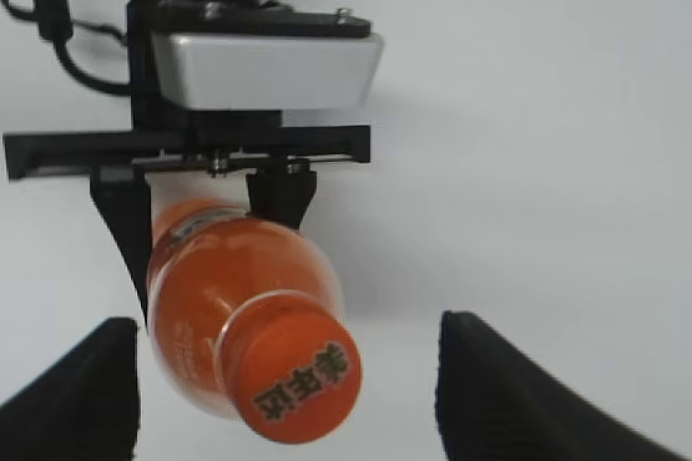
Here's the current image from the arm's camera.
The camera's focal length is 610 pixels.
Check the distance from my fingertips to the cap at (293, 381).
8 mm.
